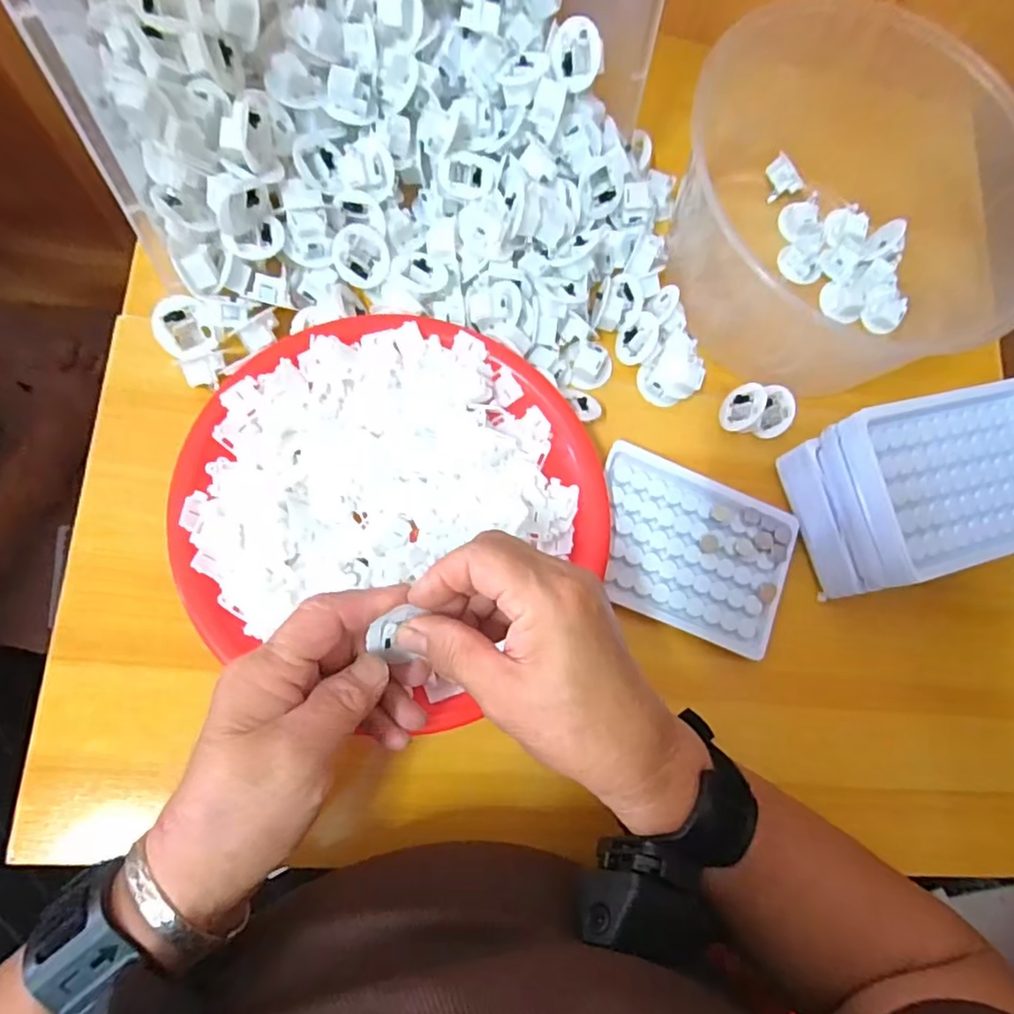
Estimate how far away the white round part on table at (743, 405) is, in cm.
39.7
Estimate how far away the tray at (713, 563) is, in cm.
37.1
